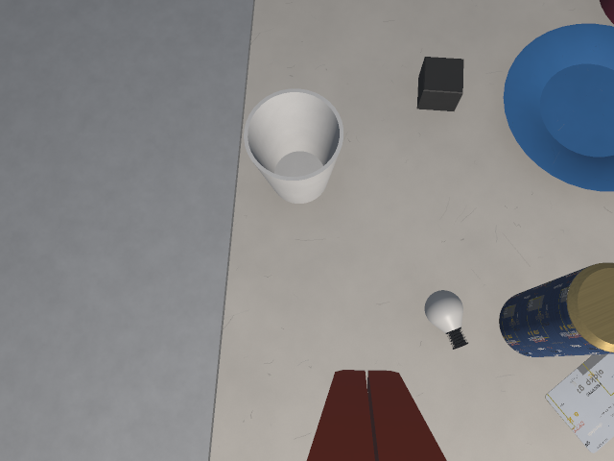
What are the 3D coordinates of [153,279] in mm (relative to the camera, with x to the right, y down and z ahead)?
(-416, 134, 1400)

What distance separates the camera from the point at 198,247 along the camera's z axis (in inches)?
55.87

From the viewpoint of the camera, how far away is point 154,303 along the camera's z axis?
1.383 meters

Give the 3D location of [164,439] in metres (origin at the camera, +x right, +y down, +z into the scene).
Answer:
(-0.358, 0.524, 1.295)

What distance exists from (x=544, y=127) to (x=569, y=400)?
236mm

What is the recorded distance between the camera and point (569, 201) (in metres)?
0.455

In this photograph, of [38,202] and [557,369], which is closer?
[557,369]

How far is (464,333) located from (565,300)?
0.131 meters

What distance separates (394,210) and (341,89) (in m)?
0.129

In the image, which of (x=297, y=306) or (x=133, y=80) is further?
(x=133, y=80)

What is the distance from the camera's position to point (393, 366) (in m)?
0.425

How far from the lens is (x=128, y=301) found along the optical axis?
138.8cm

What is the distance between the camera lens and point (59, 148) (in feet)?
4.959

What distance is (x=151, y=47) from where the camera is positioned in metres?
1.587

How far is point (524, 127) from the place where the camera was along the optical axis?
1.515 ft

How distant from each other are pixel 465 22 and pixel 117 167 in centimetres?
120.9
